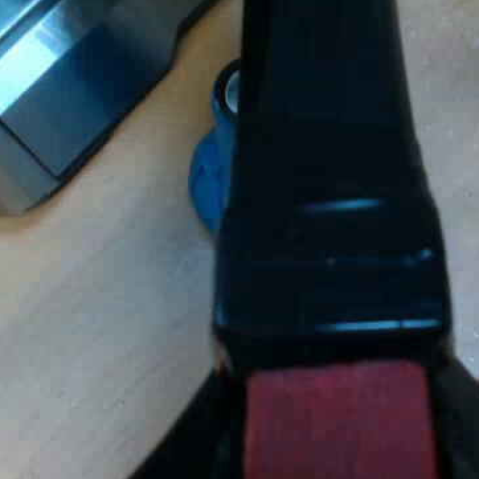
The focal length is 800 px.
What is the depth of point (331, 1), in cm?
10.4
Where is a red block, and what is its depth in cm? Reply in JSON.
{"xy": [336, 473], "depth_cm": 8.3}
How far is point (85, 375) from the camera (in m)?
0.258
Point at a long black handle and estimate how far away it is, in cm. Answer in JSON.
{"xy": [327, 129], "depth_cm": 9.4}
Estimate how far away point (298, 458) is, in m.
0.083
